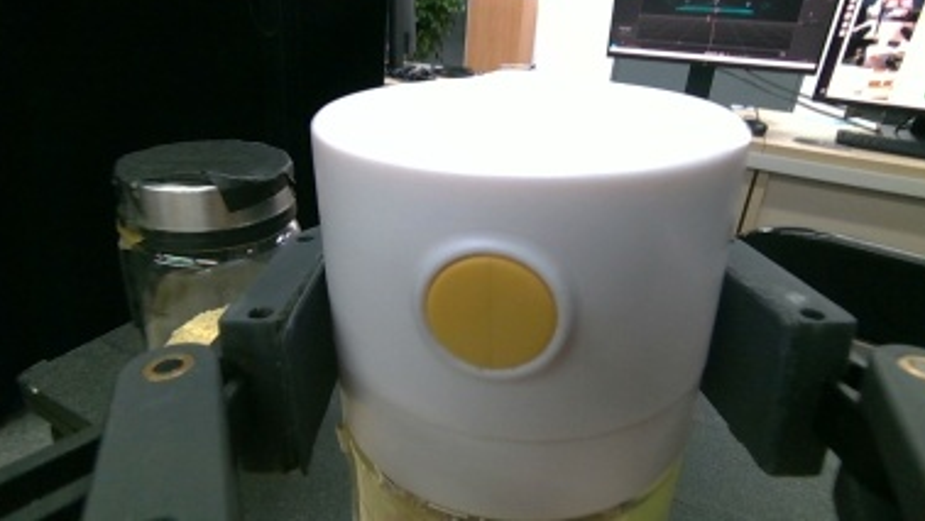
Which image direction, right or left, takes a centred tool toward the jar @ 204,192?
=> left
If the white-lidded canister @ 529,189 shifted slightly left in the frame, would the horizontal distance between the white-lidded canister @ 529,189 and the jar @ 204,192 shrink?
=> yes
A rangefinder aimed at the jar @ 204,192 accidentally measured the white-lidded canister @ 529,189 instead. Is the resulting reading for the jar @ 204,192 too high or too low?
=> too low
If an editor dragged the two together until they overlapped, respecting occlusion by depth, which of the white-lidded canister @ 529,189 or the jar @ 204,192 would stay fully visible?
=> the white-lidded canister
